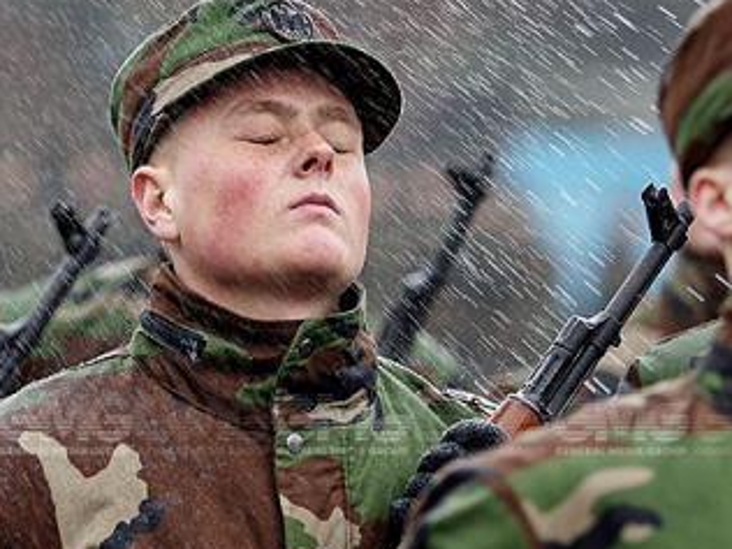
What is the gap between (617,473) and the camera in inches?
230

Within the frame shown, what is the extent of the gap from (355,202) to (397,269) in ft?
62.3

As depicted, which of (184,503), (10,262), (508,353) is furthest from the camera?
(10,262)

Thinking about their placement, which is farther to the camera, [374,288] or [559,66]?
[559,66]

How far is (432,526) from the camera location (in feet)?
19.3

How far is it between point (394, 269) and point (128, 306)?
1430 centimetres

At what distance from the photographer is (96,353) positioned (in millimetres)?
12646

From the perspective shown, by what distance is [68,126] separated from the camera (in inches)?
1250

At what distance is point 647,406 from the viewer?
6077 mm

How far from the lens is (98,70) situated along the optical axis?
3254 cm

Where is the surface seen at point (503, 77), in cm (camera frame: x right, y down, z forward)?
(83, -118, 3172)

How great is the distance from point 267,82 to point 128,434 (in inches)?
24.9

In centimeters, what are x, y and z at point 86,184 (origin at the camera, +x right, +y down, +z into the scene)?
(-146, -47, 2760)

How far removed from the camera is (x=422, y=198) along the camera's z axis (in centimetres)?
2673

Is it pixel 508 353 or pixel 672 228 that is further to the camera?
pixel 508 353

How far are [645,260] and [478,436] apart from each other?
3.52 feet

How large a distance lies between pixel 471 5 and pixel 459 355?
25.1ft

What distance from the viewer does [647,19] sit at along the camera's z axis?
33071 millimetres

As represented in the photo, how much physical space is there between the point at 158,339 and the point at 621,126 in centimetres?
2117

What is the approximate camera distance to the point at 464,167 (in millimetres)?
11029

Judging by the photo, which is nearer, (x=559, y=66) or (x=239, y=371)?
(x=239, y=371)

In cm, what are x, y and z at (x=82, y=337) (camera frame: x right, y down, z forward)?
(-68, 15, 1268)

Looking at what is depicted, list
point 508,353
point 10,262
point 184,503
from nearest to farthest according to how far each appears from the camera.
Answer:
point 184,503, point 508,353, point 10,262
